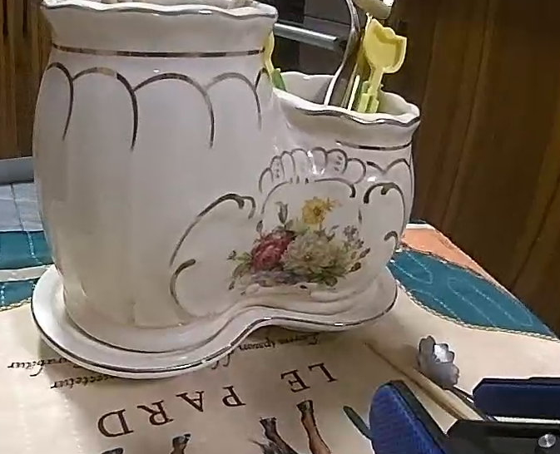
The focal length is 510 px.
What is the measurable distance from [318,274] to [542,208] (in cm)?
41.1

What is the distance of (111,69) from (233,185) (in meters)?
0.054

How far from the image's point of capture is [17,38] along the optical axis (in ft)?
4.269

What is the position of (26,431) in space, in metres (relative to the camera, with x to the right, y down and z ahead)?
(-0.093, 0.078, 0.165)

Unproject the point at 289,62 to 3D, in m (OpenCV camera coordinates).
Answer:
(0.026, -0.293, 0.890)

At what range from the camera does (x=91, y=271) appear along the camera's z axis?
6.79 inches

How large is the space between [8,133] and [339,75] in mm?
1461

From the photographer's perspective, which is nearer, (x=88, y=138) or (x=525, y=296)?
(x=88, y=138)

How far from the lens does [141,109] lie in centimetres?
14.6

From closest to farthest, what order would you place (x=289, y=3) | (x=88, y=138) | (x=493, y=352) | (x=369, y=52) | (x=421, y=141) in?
(x=88, y=138)
(x=369, y=52)
(x=493, y=352)
(x=421, y=141)
(x=289, y=3)

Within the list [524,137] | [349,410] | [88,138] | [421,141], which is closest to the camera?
[88,138]

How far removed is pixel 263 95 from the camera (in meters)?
0.174

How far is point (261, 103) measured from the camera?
0.566 ft

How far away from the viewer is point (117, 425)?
7.12 inches

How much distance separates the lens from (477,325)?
0.291 meters

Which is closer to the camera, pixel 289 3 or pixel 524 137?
pixel 524 137

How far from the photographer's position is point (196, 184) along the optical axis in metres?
0.159

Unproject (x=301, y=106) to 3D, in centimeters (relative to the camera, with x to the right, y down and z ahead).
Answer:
(0.9, -4.6, 19.6)

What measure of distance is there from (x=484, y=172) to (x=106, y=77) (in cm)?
53.4

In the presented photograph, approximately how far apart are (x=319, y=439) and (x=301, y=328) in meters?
0.055

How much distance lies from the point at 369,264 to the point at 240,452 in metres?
0.097

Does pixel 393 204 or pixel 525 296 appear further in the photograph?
pixel 525 296

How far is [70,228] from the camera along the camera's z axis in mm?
165
